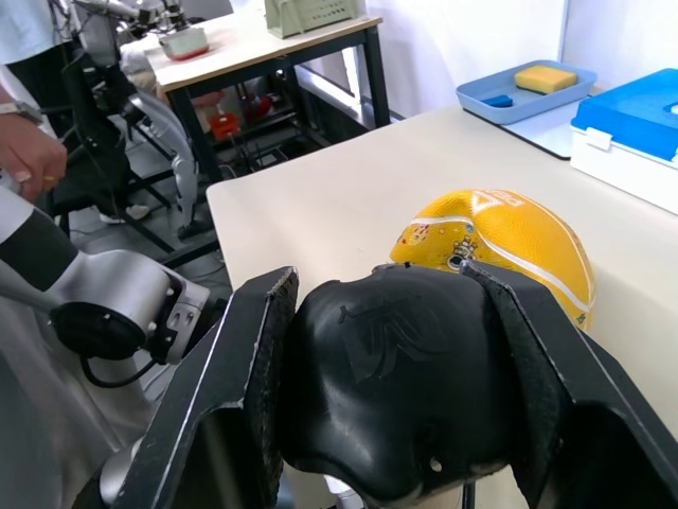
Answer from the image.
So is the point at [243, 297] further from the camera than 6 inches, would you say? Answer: no
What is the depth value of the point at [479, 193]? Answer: 0.341 metres.
